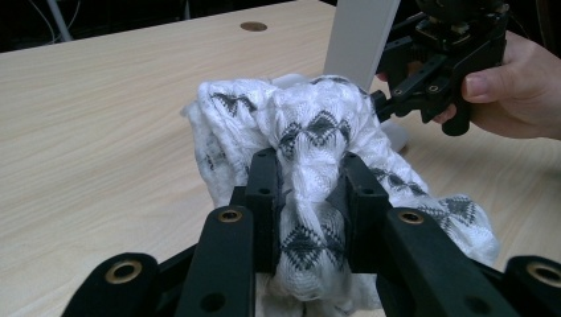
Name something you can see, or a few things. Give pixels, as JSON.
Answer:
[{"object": "cloth", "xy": [311, 119]}]

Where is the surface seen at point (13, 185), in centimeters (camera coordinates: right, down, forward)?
(-21.2, 2.1, 22.7)

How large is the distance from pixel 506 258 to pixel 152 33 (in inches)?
20.86

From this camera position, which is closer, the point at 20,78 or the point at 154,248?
the point at 154,248

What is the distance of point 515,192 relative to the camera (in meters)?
0.27

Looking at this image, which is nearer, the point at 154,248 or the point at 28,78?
the point at 154,248

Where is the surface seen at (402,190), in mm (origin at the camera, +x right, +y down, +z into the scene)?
(43, 11, 100)

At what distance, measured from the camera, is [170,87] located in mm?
348

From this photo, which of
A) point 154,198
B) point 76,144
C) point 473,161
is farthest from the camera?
point 473,161

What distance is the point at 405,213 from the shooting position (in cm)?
7.1

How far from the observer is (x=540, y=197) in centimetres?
26.8

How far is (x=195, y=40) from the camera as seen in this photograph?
45.6 cm

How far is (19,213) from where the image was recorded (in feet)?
0.69

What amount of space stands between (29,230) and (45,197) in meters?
0.03

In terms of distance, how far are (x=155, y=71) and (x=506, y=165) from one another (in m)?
0.42

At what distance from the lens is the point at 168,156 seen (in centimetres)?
26.5

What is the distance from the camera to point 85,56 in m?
0.39

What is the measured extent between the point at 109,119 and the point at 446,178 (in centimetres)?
34.3
